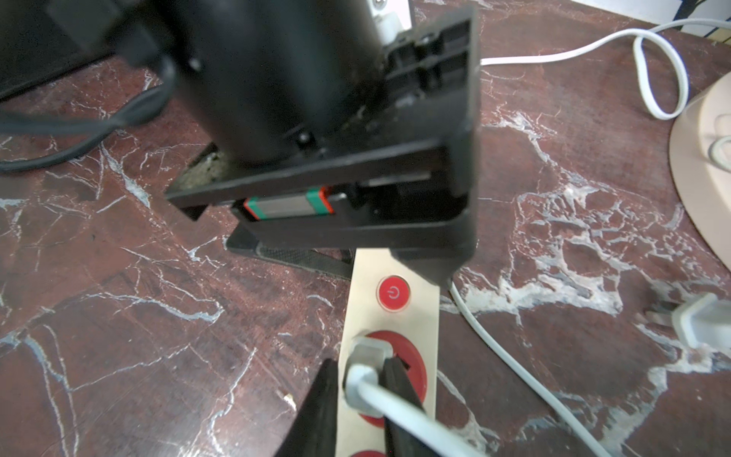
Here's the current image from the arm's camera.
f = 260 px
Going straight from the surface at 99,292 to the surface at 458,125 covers 0.233 m.
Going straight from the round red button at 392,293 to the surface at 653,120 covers 0.254 m.
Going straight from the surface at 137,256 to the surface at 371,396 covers 0.191 m.
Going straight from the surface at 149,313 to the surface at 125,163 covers 0.122 m.
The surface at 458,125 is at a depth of 0.044 m.
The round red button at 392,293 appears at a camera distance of 0.122 m.
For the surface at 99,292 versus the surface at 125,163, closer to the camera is the surface at 99,292.
